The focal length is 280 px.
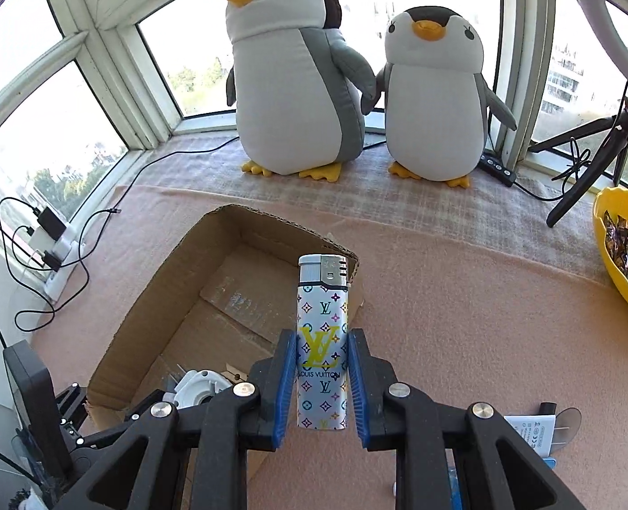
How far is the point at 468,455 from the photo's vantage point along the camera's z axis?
5.0 cm

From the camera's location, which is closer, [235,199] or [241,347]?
[241,347]

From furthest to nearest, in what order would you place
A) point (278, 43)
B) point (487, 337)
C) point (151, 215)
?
point (151, 215) > point (278, 43) > point (487, 337)

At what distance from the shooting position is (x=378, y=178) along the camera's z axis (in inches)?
13.20

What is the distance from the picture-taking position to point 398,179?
32.7 centimetres

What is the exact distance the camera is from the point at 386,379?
83mm

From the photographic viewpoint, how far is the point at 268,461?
0.18m

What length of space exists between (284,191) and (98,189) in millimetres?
485

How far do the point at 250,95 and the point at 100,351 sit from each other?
384mm

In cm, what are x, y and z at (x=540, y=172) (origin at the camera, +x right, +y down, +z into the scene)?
(32.8, -12.6, 28.9)

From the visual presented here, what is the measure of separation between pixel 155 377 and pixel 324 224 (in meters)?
0.25

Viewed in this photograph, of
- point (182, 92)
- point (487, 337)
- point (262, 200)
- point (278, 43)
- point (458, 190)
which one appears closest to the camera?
point (487, 337)

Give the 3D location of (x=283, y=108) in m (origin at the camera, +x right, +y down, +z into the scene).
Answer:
(-0.036, -0.170, 0.288)

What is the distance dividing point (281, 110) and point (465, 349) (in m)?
0.31

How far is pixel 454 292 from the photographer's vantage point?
23.1 cm

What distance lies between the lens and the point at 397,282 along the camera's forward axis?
250 mm

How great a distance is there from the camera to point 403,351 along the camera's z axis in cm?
21.3

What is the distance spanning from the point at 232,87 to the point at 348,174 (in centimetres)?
20.9

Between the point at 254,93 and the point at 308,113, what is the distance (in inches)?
2.82

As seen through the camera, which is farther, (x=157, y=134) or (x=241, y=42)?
(x=157, y=134)

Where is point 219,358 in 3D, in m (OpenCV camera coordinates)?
(-0.090, 0.097, 0.238)

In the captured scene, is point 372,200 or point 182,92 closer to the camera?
point 372,200

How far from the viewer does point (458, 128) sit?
0.24 meters
